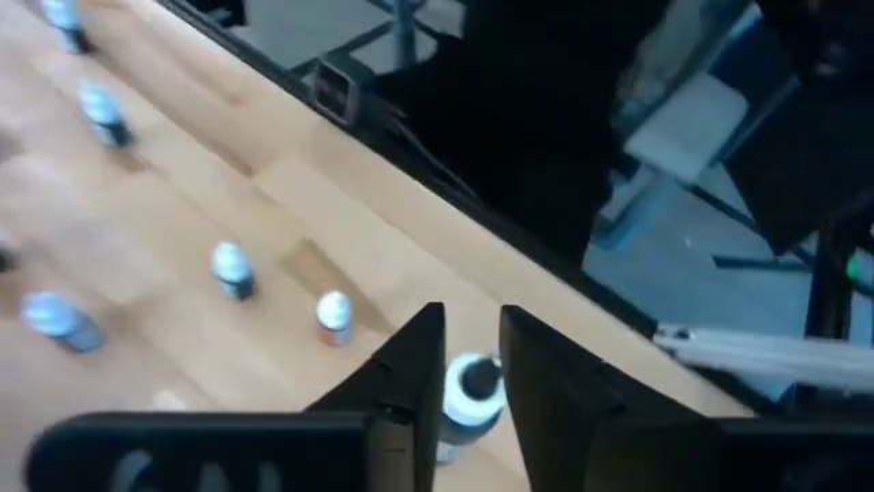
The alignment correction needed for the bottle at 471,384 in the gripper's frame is 2 millimeters right and 55 millimeters down.
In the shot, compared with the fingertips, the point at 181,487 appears lower.
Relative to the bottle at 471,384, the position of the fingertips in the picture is higher.
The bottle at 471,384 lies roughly 75 millimeters from the fingertips.
